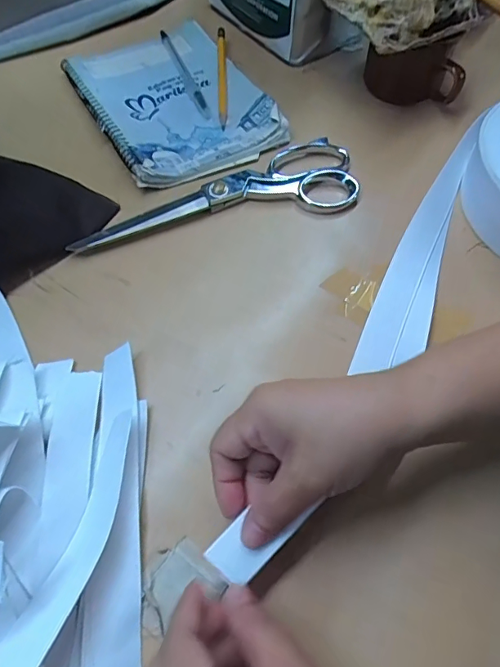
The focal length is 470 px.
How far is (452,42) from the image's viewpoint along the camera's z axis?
1.341ft

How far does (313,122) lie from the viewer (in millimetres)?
480

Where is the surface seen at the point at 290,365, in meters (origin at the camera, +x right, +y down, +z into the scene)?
(0.028, 0.022, 0.330)

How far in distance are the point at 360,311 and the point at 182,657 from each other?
0.239 meters

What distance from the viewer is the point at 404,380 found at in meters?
0.228

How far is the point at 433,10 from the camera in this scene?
15.04 inches

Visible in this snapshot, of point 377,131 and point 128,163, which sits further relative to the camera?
point 377,131

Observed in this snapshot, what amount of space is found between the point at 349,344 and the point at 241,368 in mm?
78

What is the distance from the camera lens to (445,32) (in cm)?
39.5

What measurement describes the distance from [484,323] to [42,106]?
43.2 cm

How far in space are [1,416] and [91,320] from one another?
0.094m

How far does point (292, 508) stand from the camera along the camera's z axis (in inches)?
9.08

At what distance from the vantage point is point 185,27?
19.53 inches

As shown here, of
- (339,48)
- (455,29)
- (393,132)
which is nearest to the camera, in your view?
(455,29)

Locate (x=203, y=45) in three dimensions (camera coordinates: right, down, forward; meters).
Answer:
(-0.048, -0.295, 0.485)

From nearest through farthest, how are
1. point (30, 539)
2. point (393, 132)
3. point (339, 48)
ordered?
point (30, 539) → point (393, 132) → point (339, 48)

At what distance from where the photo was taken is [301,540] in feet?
0.892

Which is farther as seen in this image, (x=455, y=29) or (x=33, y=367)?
(x=455, y=29)

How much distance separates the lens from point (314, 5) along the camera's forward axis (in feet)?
1.443

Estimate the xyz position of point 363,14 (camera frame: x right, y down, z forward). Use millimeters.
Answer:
(95, -268, 399)

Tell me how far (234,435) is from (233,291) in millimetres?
136

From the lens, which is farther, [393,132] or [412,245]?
[393,132]

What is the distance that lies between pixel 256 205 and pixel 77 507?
26.0 cm
